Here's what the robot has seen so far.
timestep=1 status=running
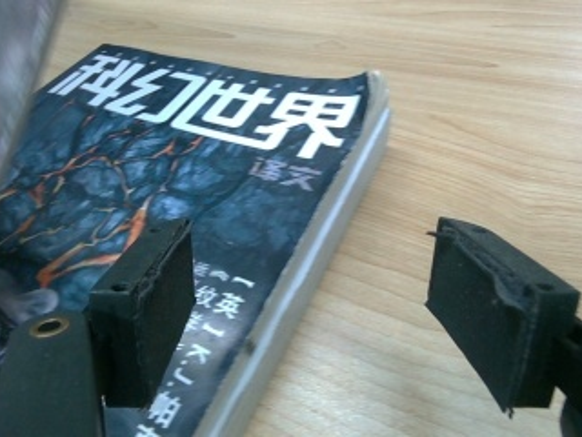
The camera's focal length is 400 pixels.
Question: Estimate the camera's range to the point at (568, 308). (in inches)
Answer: 2.6 inches.

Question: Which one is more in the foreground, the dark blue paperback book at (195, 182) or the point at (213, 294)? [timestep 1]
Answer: The point at (213, 294).

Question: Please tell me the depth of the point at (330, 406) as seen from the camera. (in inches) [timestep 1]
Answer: 5.0 inches.

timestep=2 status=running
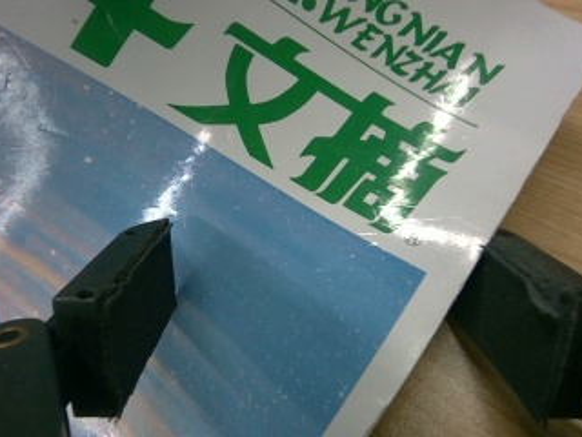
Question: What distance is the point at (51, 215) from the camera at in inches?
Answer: 4.1 inches.

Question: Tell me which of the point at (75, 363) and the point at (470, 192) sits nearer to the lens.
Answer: The point at (75, 363).

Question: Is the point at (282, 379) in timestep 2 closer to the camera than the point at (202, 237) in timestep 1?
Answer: Yep.

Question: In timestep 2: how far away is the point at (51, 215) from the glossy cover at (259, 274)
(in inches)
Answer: 2.4 inches.

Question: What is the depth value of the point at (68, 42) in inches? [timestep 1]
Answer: 12.1 inches.

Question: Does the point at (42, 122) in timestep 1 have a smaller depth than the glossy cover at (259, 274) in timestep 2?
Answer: Nope.

